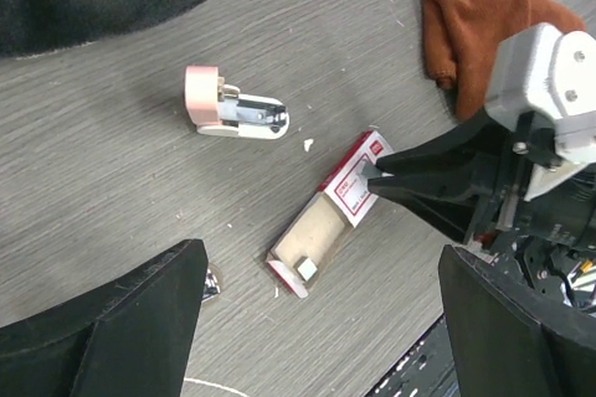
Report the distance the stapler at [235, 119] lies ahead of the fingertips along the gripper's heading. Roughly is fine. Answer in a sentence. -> In the gripper's forward direction, the gap from the tips to the stapler at [235, 119] measures 15 cm.
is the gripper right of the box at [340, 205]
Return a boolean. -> False
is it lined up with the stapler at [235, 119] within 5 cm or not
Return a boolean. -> False
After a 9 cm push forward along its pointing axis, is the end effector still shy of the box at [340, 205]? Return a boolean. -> True
